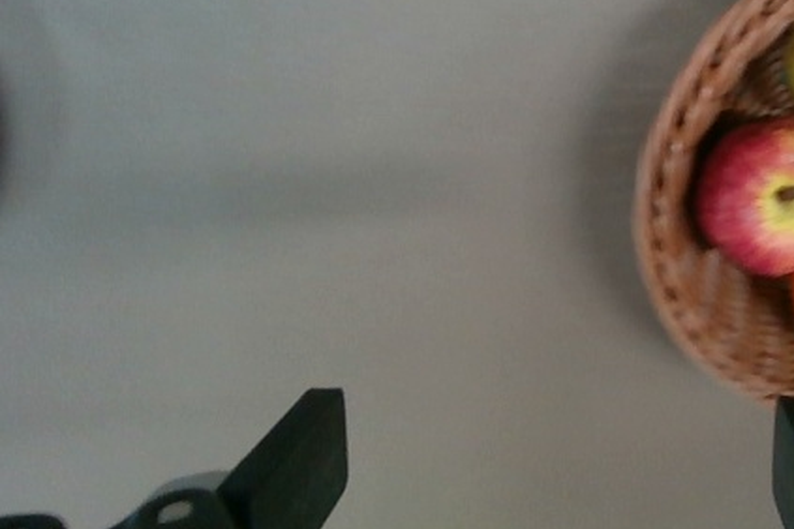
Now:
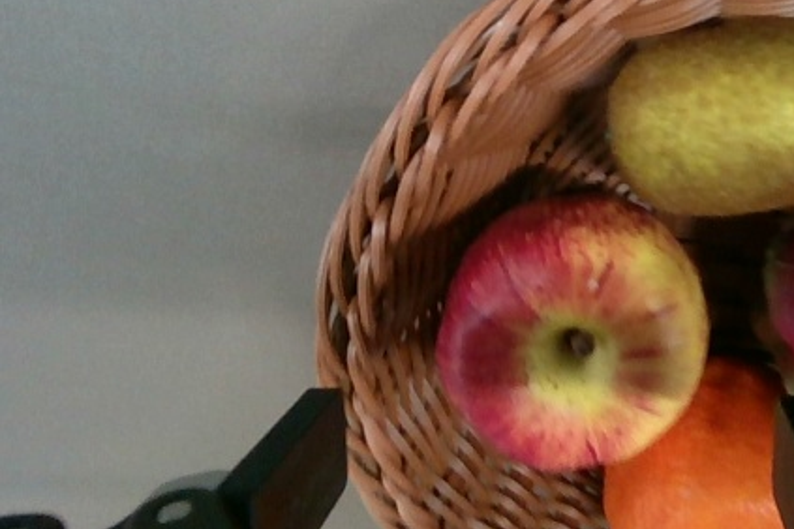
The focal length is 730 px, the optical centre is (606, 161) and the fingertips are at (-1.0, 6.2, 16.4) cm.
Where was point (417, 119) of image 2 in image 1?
[697, 80]
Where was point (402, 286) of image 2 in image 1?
[679, 182]
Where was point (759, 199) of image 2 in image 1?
out of view
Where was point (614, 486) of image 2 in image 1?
out of view
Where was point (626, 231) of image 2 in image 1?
out of view
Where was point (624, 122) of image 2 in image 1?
out of view
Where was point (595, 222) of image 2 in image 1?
[788, 126]
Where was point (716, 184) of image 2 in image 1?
out of view
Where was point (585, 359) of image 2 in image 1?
[793, 203]
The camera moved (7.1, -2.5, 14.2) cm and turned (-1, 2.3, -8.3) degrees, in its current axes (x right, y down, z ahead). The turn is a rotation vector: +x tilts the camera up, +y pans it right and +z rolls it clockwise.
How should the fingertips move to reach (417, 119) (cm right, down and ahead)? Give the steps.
Match in image 1: (697, 80)
Lens distortion: small
With the camera's turn undone = (697, 80) rotated by (1, -2.3, 8.3) degrees = (679, 79)
Shift in x = 679 - 417 = 262 px
Pixels from centre = 679 - 606 = 73 px
Depth = (focal length * move right - pixels from centre * move ahead) / shift = (730 * 7.1 - 73 * 14.2) / 262 = (5183 - 1036.6) / 262 = 4146.4 / 262 = 15.8 cm
Right of the camera = (x - centre x) * depth / focal length = (417 - 606) * 15.8 / 730 = -4.1 cm
Down from the camera = (y - centre y) * depth / focal length = (119 - 161) * 15.8 / 730 = -0.9 cm
From the fingertips = (right, down, depth) - fingertips = (-4.1, -0.9, 15.8) - (-1.0, 6.2, 16.4) = (-3.1, -7.1, -0.6) cm
Between the fingers? no
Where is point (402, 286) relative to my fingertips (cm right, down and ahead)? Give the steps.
Match in image 1: (679, 182)
Lens distortion: small
With the camera's turn undone = (679, 182) rotated by (1, -2.3, 8.3) degrees = (647, 177)
Shift in x = 647 - 402 = 245 px
Pixels from centre = 647 - 606 = 41 px
Depth = (focal length * move right - pixels from centre * move ahead) / shift = (730 * 7.1 - 41 * 14.2) / 245 = (5183 - 582.2) / 245 = 4600.8 / 245 = 18.8 cm
Right of the camera = (x - centre x) * depth / focal length = (402 - 606) * 18.8 / 730 = -5.3 cm
Down from the camera = (y - centre y) * depth / focal length = (286 - 161) * 18.8 / 730 = 3.2 cm
From the fingertips = (right, down, depth) - fingertips = (-5.3, 3.2, 18.8) - (-1.0, 6.2, 16.4) = (-4.3, -3.0, 2.4) cm
Between the fingers? no
